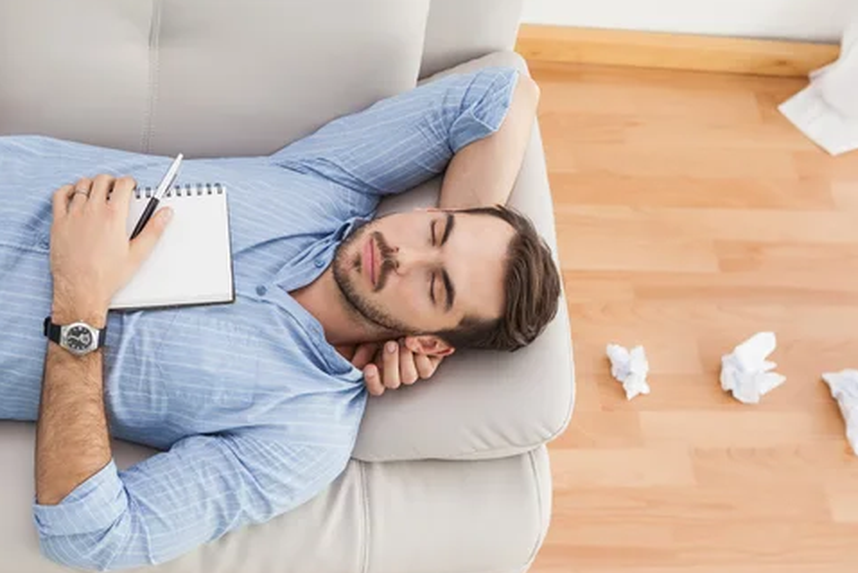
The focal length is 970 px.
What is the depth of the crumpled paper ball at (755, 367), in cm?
223.6
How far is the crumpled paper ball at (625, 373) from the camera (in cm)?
221.3
